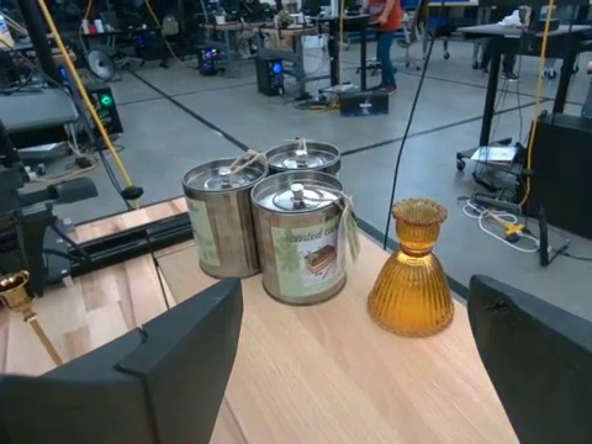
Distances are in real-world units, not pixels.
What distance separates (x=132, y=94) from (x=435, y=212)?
21.114 ft

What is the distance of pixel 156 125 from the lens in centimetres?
469.1

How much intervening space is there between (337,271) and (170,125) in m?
4.701

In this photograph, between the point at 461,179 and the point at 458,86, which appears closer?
the point at 461,179

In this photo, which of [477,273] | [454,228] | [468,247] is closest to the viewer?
[477,273]

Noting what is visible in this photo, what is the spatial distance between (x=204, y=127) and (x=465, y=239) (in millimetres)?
3225

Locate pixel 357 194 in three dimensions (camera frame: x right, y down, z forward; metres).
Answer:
(0.432, -0.194, 2.791)

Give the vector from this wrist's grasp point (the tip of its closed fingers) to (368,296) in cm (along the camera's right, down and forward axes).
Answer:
(4.5, 4.5, 23.2)

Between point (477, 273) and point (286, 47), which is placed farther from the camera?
point (286, 47)

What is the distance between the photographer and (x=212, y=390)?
8.6cm

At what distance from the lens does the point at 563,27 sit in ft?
6.952

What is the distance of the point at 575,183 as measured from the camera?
6.571 ft

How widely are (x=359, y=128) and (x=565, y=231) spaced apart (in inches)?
91.71

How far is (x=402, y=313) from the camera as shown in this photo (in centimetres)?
29.8

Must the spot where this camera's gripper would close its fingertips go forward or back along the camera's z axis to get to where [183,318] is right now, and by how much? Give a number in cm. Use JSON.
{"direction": "back", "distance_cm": 3.0}

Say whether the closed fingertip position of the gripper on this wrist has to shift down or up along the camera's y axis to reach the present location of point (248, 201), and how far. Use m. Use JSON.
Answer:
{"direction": "up", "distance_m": 0.037}

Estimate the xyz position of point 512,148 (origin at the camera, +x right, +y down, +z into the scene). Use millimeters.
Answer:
(1535, -520, 2734)

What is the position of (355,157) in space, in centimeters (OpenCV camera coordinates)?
(51.6, -55.3, 340.0)

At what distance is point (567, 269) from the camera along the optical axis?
1.862m

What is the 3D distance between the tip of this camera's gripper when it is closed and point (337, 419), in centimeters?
17.1

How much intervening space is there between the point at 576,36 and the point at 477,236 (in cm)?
123.4

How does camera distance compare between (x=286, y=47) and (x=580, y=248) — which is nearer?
(x=580, y=248)

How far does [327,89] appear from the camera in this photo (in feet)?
16.609

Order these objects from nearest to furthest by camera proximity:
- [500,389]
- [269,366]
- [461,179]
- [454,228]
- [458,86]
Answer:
1. [500,389]
2. [269,366]
3. [454,228]
4. [461,179]
5. [458,86]

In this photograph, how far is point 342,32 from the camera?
4494mm

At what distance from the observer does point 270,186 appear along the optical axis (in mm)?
335

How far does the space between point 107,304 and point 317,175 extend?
0.410 metres
